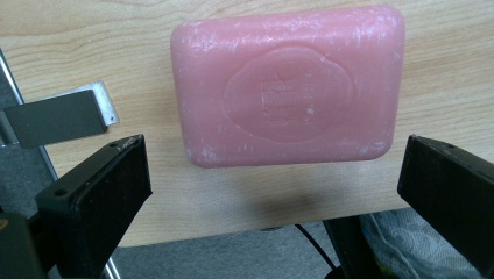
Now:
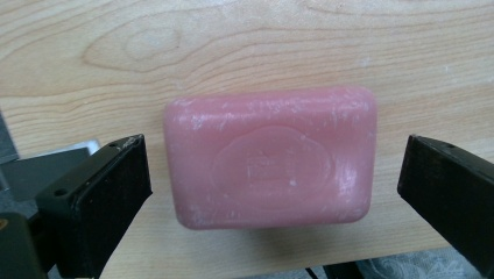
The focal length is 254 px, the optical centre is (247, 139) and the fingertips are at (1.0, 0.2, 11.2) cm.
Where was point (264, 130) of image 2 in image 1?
[281, 50]
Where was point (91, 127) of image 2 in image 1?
[96, 68]
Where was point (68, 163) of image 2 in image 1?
[72, 107]
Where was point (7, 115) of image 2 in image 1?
[9, 56]
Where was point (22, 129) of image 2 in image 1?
[25, 71]
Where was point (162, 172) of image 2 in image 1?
[170, 116]
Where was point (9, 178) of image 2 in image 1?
[14, 124]
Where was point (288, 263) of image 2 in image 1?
[300, 215]
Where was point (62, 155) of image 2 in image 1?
[66, 98]
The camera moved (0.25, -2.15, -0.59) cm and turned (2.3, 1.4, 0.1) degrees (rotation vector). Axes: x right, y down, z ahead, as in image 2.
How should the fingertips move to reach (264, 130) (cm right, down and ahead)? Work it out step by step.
Match in image 1: (281, 50)
Lens distortion: small
With the camera's turn undone = (281, 50) rotated by (-2.3, -1.4, -0.1) degrees = (274, 61)
Disparity in y = 61 − 130 = -69 px
Pixels from centre = 61 − 139 = -78 px
Depth = (focal length × move down − pixels from centre × move ahead) / disparity = (254 × (-2.15) − (-78) × (-0.59)) / (-69) = (-546.1 − 46.02) / (-69) = -592.12 / (-69) = 8.6 cm
Right of the camera = (x − centre x) × depth / focal length = (264 − 247) × 8.6 / 254 = 0.6 cm
Down from the camera = (y − centre y) × depth / focal length = (130 − 139) × 8.6 / 254 = -0.3 cm
Offset = (right, down, depth) − fingertips = (0.6, -0.3, 8.6) − (1.0, 0.2, 11.2) = (-0.4, -0.5, -2.6) cm
Would closing now pinch that exact spot? maybe
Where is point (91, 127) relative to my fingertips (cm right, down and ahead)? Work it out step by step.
Match in image 1: (96, 68)
Lens distortion: small
With the camera's turn undone = (96, 68) rotated by (-2.3, -1.4, -0.1) degrees = (89, 78)
Disparity in y = 78 − 127 = -49 px
Pixels from centre = 78 − 139 = -61 px
Depth = (focal length × move down − pixels from centre × move ahead) / disparity = (254 × (-2.15) − (-61) × (-0.59)) / (-49) = (-546.1 − 35.99) / (-49) = -582.09 / (-49) = 11.9 cm
Right of the camera = (x − centre x) × depth / focal length = (91 − 247) × 11.9 / 254 = -7.3 cm
Down from the camera = (y − centre y) × depth / focal length = (127 − 139) × 11.9 / 254 = -0.6 cm
Offset = (right, down, depth) − fingertips = (-7.3, -0.6, 11.9) − (1.0, 0.2, 11.2) = (-8.3, -0.8, 0.7) cm
Would closing now pinch that exact spot? no
